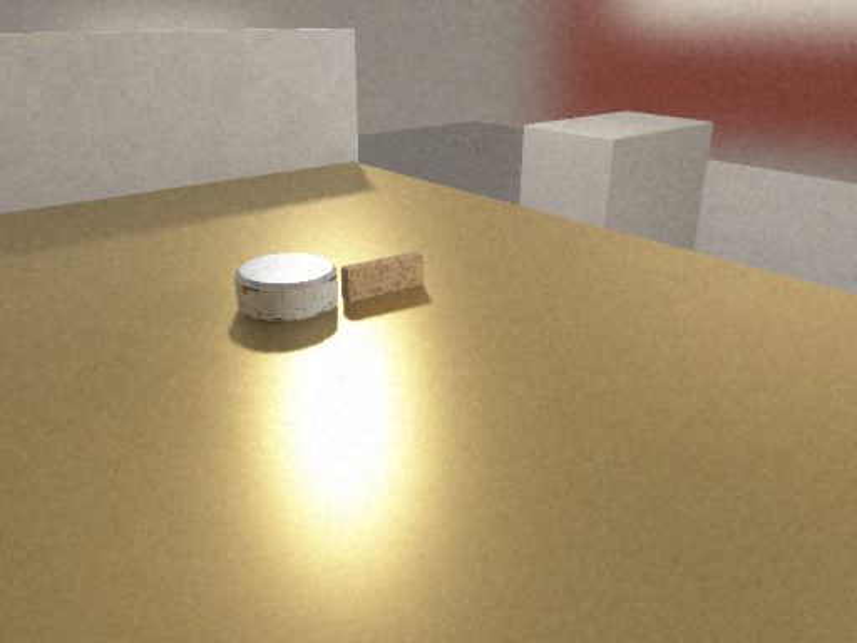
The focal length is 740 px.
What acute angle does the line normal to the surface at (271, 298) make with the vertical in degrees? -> 89
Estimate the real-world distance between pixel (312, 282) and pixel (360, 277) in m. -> 0.06
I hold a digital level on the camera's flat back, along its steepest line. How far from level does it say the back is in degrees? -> 67
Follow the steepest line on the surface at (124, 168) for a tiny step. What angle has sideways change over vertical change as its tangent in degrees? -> 0
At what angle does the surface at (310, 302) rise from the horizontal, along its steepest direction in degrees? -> 90
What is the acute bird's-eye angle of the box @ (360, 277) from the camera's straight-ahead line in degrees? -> 55
